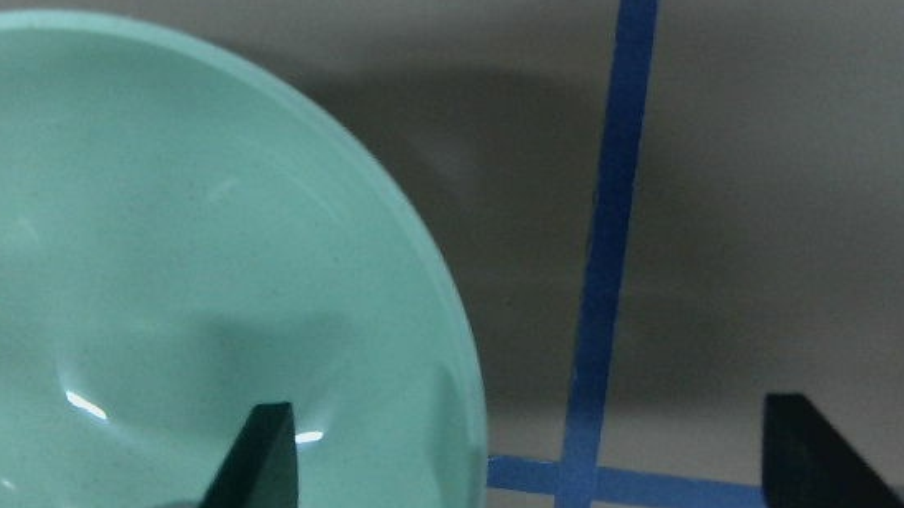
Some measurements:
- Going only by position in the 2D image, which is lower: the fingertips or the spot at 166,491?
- The spot at 166,491
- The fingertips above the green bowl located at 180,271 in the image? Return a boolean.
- False
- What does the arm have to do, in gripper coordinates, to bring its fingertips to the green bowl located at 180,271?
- Left by 0.084m, up by 0.021m, forward by 0.035m
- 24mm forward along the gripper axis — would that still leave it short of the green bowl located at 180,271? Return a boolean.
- True
